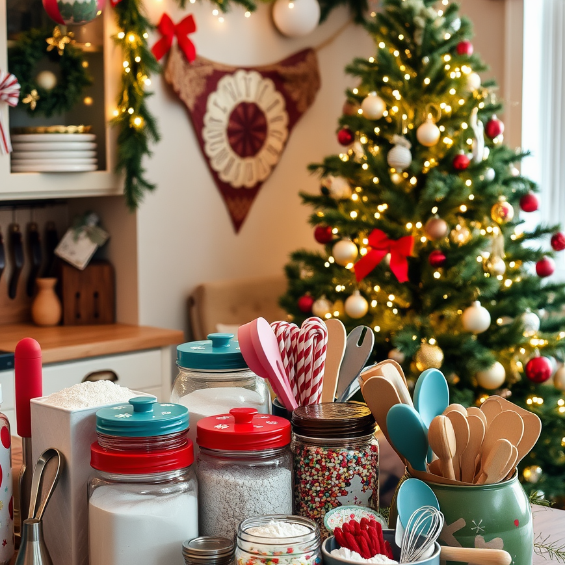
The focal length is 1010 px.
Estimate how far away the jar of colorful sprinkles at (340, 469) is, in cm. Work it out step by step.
Edge pixels: (316, 403), (324, 538)
Actual span across the line of sight ≈ 16.8 cm
Apparent span = √((324 - 316)² + (538 - 403)²) = 135 px
Depth = focal length × actual span / apparent span = 1010 × 16.8 / 135 = 125.7 cm
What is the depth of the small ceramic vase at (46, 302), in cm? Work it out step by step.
Edge pixels: (46, 277), (46, 326)
Actual span across the line of sight ≈ 18.2 cm
Apparent span = 326 - 277 = 49 px
Depth = focal length × actual span / apparent span = 1010 × 18.2 / 49 = 375.1 cm
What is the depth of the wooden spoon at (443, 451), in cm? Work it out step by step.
Edge pixels: (438, 415), (451, 479)
Actual span across the line of sight ≈ 7.6 cm
Apparent span = √((451 - 438)² + (479 - 415)²) = 65 px
Depth = focal length × actual span / apparent span = 1010 × 7.6 / 65 = 118.1 cm
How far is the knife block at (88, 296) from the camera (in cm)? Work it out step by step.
Edge pixels: (92, 261), (91, 325)
Actual span across the line of sight ≈ 24.0 cm
Apparent span = √((92 - 91)² + (325 - 261)²) = 64 px
Depth = focal length × actual span / apparent span = 1010 × 24.0 / 64 = 378.8 cm
